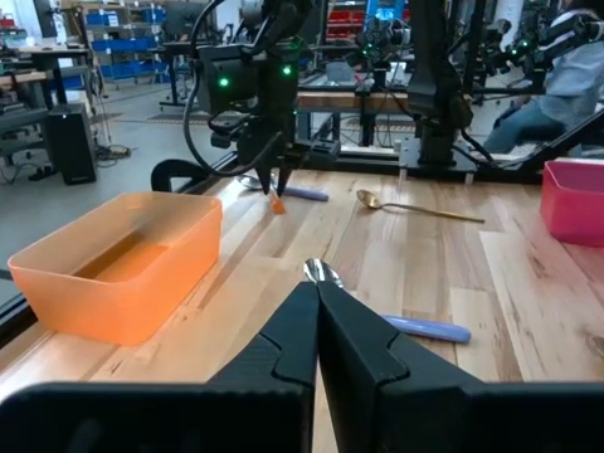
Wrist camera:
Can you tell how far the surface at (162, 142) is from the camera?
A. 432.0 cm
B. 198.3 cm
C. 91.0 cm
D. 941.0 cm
A
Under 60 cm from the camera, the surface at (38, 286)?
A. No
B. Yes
B
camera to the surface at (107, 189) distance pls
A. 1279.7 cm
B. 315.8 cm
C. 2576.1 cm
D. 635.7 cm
B
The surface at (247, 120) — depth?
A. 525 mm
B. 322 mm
A
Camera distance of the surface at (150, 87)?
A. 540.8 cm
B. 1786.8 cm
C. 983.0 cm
A
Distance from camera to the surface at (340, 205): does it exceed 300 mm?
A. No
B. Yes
B
